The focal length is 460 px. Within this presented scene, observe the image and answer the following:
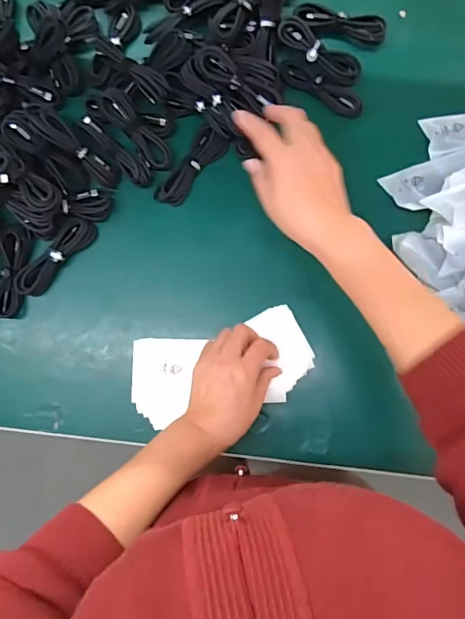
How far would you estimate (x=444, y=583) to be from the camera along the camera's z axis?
0.694 feet

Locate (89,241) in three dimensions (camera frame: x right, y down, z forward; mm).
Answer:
(-176, -83, 563)

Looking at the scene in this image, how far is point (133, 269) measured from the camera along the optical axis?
568 mm

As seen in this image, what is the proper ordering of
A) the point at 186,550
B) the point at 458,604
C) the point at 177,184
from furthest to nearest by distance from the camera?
1. the point at 177,184
2. the point at 186,550
3. the point at 458,604

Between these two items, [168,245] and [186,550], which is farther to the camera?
[168,245]

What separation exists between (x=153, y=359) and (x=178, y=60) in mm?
354

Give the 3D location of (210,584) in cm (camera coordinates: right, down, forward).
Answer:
(-1.0, 13.0, 22.7)

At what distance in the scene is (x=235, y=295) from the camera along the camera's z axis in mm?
561

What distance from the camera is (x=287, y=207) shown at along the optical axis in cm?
41.4

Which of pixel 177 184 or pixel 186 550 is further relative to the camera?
pixel 177 184

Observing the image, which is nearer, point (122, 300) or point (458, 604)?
point (458, 604)

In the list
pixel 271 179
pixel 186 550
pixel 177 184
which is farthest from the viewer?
pixel 177 184

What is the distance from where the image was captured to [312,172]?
41.3 cm

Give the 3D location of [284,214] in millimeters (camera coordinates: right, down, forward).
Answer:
(48, -87, 416)

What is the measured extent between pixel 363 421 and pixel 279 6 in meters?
0.50

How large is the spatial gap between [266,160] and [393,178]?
19.7 centimetres

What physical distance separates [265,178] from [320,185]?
0.173 feet

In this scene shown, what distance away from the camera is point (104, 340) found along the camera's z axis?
55.1 centimetres

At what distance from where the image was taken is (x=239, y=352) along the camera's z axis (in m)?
0.48

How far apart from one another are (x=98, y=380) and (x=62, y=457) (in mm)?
2419

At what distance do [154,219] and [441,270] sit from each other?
337 millimetres

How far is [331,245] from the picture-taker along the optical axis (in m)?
0.40

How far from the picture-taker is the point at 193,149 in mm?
555
